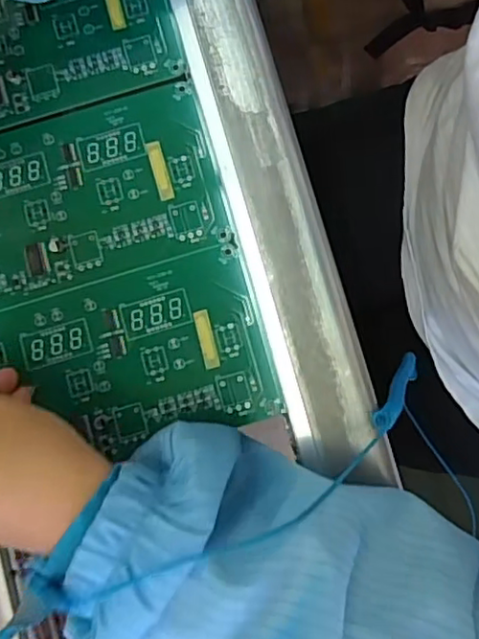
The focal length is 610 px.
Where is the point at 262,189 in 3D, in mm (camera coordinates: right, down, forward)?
(14, -77, 342)

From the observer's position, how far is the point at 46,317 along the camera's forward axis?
0.38 m

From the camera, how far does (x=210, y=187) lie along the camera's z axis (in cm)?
35.6

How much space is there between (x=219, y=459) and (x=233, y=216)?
135 millimetres

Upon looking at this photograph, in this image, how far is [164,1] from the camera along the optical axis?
360 millimetres

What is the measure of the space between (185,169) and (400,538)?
23.0 cm

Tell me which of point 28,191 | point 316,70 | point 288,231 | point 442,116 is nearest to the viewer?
point 288,231

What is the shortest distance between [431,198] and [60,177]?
26.8 cm

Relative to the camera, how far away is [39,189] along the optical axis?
375 mm

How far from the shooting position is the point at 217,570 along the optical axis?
27.4cm

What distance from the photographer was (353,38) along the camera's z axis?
0.81m

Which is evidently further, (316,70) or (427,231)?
(316,70)

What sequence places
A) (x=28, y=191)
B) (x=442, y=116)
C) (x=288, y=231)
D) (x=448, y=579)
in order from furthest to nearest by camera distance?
1. (x=442, y=116)
2. (x=28, y=191)
3. (x=288, y=231)
4. (x=448, y=579)

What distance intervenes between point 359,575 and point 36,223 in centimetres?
26.0

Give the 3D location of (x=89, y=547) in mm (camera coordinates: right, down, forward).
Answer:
(-59, 90, 277)

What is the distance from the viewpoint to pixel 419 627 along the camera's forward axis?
11.00 inches

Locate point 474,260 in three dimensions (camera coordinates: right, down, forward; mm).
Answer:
(142, -37, 349)

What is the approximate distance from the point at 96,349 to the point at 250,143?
0.490 feet

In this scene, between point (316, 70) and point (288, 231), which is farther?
point (316, 70)

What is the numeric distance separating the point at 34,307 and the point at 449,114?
1.077 feet

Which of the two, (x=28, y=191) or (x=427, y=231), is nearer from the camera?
(x=28, y=191)

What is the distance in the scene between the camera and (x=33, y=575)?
301 mm

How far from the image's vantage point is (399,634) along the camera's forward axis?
0.28 m
